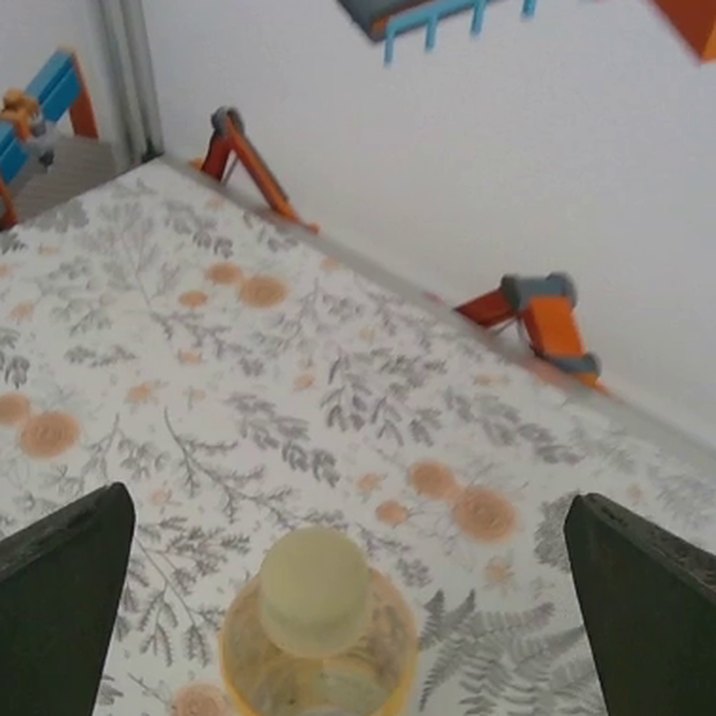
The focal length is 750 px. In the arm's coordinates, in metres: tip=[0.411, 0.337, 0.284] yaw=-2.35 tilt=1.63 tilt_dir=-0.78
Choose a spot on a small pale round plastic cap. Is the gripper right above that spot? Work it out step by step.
Small pale round plastic cap: pixel (312, 571)
Going straight down, the gripper lands at: (338, 706)
Error right in the image ≈ -0.008 m
Error up in the image ≈ 0.014 m
Image right, in the arm's axes = (cos(yaw), sin(yaw)) = (cos(-2.35), sin(-2.35)) = (-0.703, -0.711)
Image up, in the arm's axes = (-sin(yaw), cos(yaw)) = (0.711, -0.703)
Move = error right · image right + error up · image up = -0.008 · (-0.703, -0.711) + 0.014 · (0.711, -0.703) = (0.016, -0.004) m
New position = tip + move = (0.411, 0.337) + (0.016, -0.004) = (0.427, 0.333) m
Distance to move = √(0.016² + (-0.004)²) = 0.016 m
Lined up (within 0.02 m)? 0.016 < 0.02, so yes
